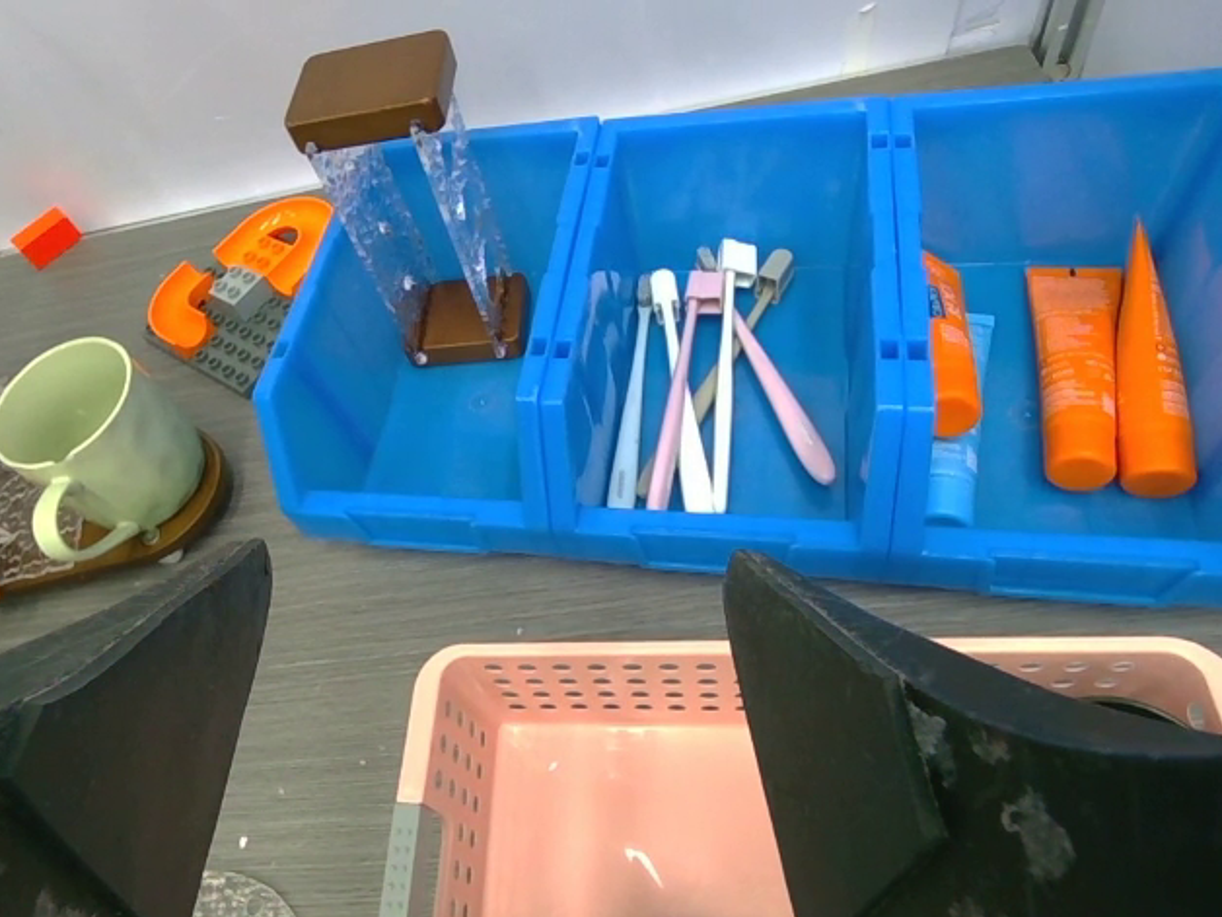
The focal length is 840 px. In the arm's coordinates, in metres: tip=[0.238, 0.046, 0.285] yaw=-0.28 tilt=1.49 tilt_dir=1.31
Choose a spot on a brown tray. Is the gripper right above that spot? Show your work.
Brown tray: pixel (189, 524)
Where the gripper would land: (659, 855)
Gap right in the image: about -0.257 m
Gap up in the image: about 0.188 m
Image right, in the arm's axes = (cos(yaw), sin(yaw)) = (cos(-0.28), sin(-0.28)) = (0.961, -0.276)
Image up, in the arm's axes = (-sin(yaw), cos(yaw)) = (0.276, 0.961)
Move = gap right * image right + gap up * image up = -0.257 * (0.961, -0.276) + 0.188 * (0.276, 0.961) = (-0.195, 0.252) m
Goal = tip + move = (0.238, 0.046) + (-0.195, 0.252) = (0.043, 0.298) m
Length of the move = sqrt((-0.195)^2 + 0.252^2) = 0.319 m
Lined up (within 0.02 m)? 0.319 >= 0.02, so no
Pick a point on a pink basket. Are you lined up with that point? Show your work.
Pink basket: pixel (578, 812)
Where the gripper would land: (659, 855)
Gap right in the image: about -0.035 m
Gap up in the image: about 0.019 m
Image right, in the arm's axes = (cos(yaw), sin(yaw)) = (cos(-0.28), sin(-0.28)) = (0.961, -0.276)
Image up, in the arm's axes = (-sin(yaw), cos(yaw)) = (0.276, 0.961)
Move = gap right * image right + gap up * image up = -0.035 * (0.961, -0.276) + 0.019 * (0.276, 0.961) = (-0.028, 0.028) m
Goal = tip + move = (0.238, 0.046) + (-0.028, 0.028) = (0.210, 0.074) m
Length of the move = sqrt((-0.028)^2 + 0.028^2) = 0.040 m
Lined up (within 0.02 m)? 0.040 >= 0.02, so no
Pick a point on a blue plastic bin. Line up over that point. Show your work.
Blue plastic bin: pixel (1032, 164)
Where the gripper would land: (659, 855)
Gap right in the image: about 0.235 m
Gap up in the image: about 0.309 m
Image right, in the arm's axes = (cos(yaw), sin(yaw)) = (cos(-0.28), sin(-0.28)) = (0.961, -0.276)
Image up, in the arm's axes = (-sin(yaw), cos(yaw)) = (0.276, 0.961)
Move = gap right * image right + gap up * image up = 0.235 * (0.961, -0.276) + 0.309 * (0.276, 0.961) = (0.311, 0.232) m
Goal = tip + move = (0.238, 0.046) + (0.311, 0.232) = (0.549, 0.278) m
Length of the move = sqrt(0.311^2 + 0.232^2) = 0.388 m
Lined up before moving (within 0.02 m)? 0.388 >= 0.02, so no
